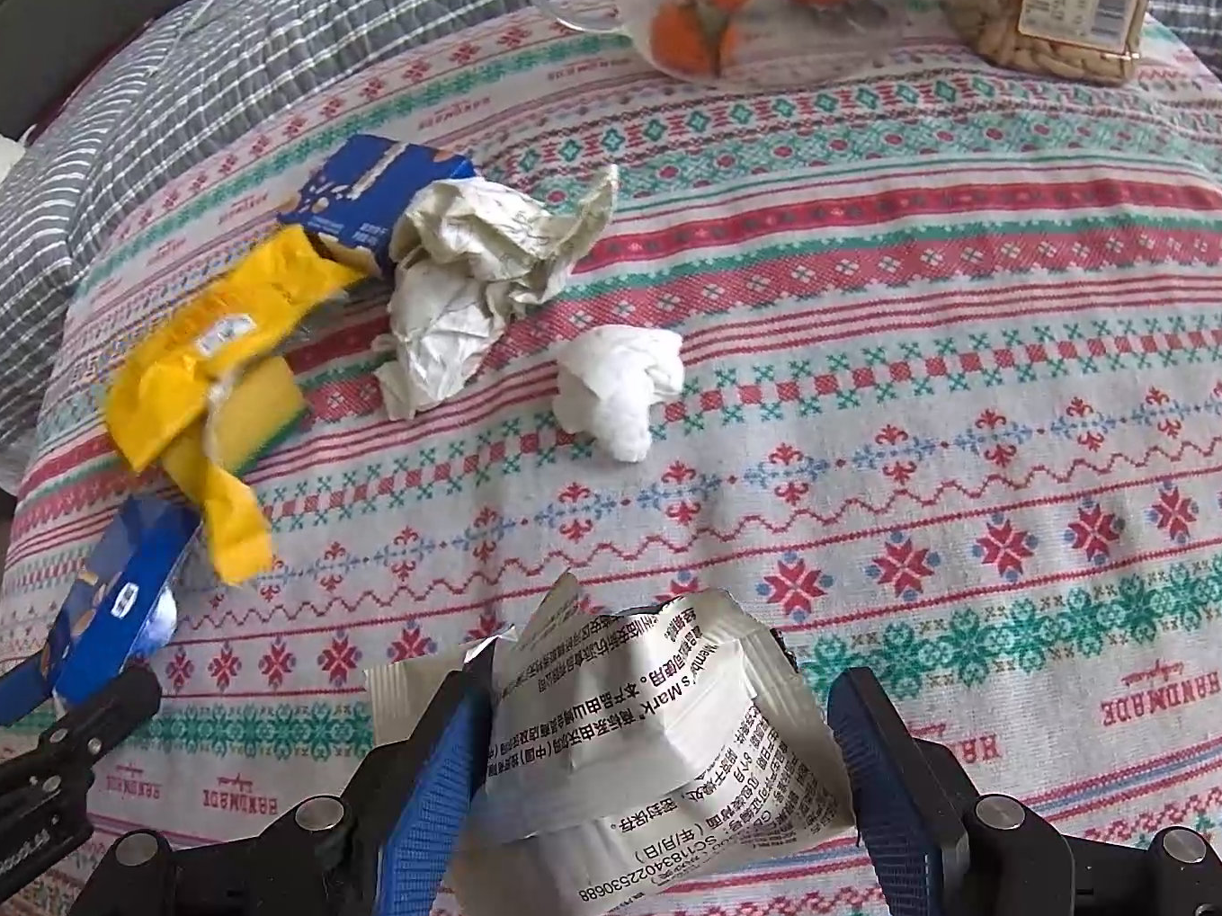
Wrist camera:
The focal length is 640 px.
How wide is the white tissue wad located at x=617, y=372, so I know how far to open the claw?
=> Approximately 3 centimeters
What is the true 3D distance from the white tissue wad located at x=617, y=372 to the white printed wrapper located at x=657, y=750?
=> Approximately 12 centimeters
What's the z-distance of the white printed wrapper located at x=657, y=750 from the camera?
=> Approximately 8 centimeters
